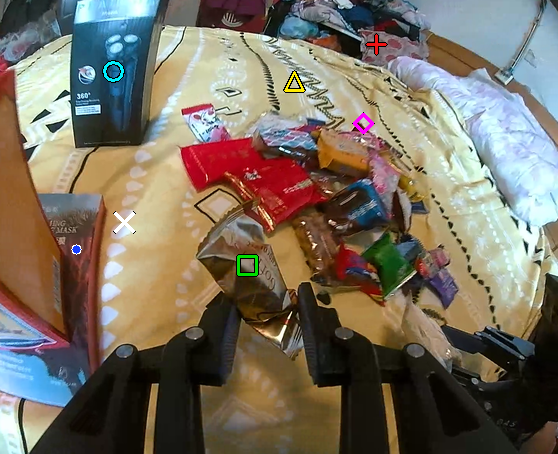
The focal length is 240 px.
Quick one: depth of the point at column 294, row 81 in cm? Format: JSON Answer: {"value_cm": 52.9}
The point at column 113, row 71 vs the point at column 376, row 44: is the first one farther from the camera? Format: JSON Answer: {"value": false}
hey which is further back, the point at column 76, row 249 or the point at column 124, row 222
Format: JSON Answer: {"value": "point at column 124, row 222"}
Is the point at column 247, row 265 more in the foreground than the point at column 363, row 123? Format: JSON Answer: {"value": true}
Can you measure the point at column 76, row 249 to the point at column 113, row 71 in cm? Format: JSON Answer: {"value_cm": 18.3}
